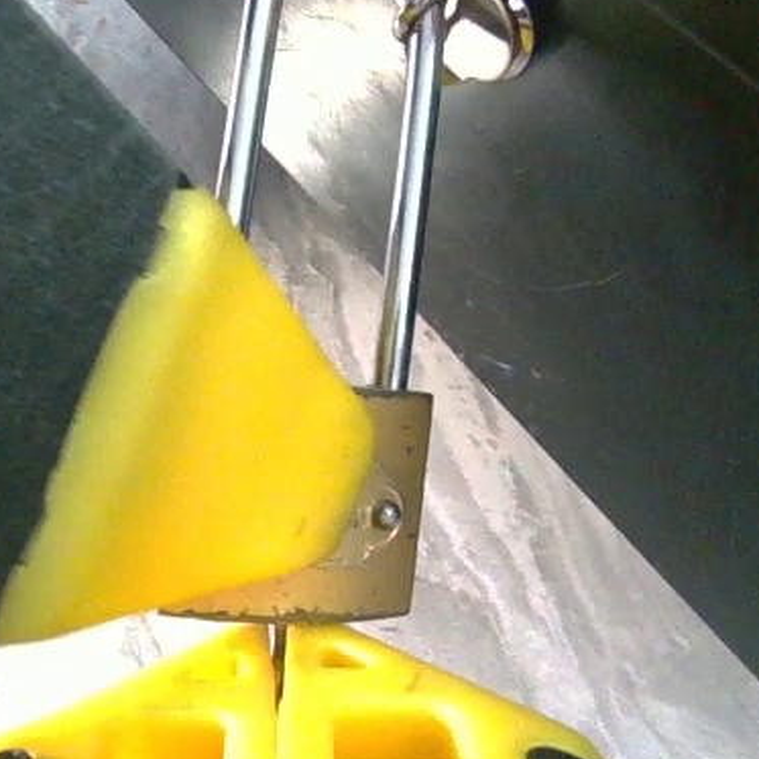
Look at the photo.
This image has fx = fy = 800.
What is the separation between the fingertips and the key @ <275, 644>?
0.4 inches
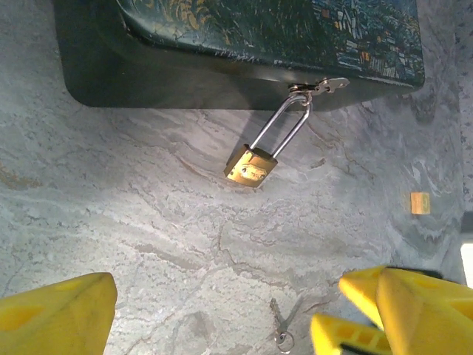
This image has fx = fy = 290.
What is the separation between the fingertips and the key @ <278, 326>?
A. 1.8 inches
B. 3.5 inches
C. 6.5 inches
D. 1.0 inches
C
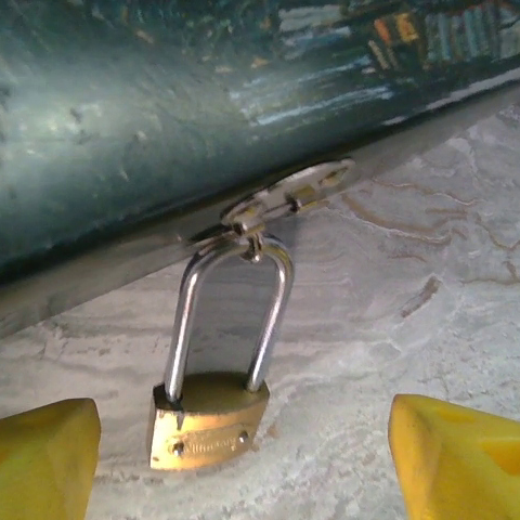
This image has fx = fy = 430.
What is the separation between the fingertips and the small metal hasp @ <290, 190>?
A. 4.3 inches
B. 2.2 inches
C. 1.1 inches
B
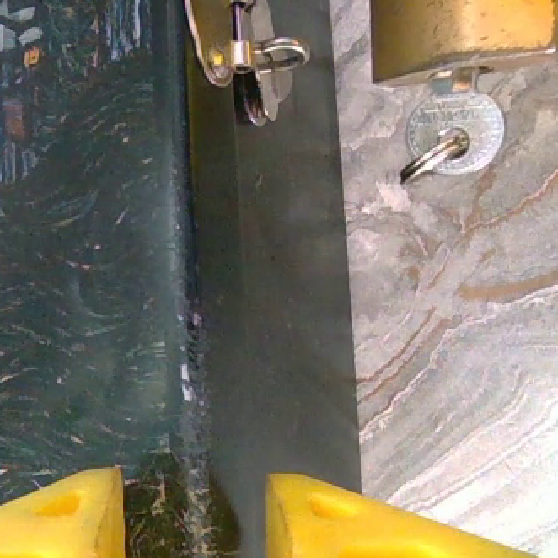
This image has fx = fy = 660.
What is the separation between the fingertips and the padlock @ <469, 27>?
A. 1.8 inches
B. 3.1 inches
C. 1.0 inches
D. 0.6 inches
B
